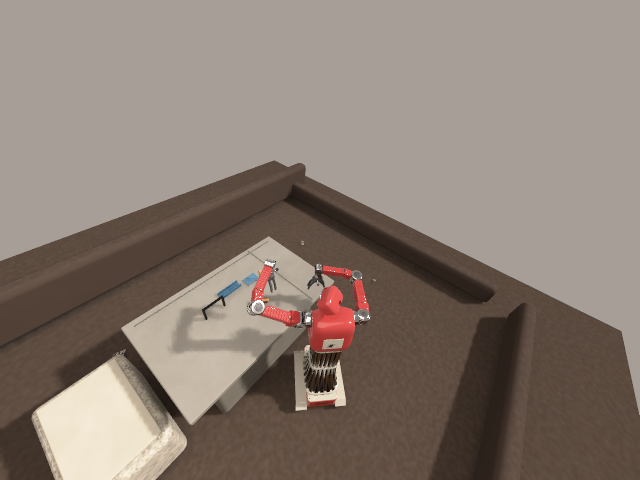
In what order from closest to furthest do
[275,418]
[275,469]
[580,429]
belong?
[275,469], [275,418], [580,429]

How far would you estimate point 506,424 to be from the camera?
2.137 m

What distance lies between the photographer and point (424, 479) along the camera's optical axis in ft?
6.875

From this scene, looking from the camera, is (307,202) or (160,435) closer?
(160,435)

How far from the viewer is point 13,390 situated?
2.245 metres

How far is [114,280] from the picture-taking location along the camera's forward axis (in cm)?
302.4

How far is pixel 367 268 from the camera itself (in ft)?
12.630

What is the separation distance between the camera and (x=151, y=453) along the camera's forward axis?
168.9 cm

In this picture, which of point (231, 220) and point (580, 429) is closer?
point (580, 429)

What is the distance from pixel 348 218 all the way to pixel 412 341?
2221 millimetres

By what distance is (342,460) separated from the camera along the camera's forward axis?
2130 mm

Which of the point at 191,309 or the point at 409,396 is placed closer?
the point at 191,309

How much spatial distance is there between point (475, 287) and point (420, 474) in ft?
7.736

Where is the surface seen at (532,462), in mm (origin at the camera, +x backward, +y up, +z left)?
(-2261, -2050, -1958)

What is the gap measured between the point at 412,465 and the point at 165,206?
16.420 feet

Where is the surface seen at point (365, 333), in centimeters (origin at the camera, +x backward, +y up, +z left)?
(-303.2, -115.5, -56.2)

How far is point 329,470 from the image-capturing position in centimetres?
207.4

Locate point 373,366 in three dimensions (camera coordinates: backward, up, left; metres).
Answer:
(-2.748, -1.416, -0.599)

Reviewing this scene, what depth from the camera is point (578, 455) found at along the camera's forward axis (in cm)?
233.9

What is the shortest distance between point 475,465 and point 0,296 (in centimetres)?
462.1

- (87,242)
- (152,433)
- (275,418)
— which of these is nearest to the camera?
(152,433)

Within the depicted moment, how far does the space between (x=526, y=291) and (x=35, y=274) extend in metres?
6.277

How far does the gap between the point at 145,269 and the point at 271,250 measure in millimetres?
1863
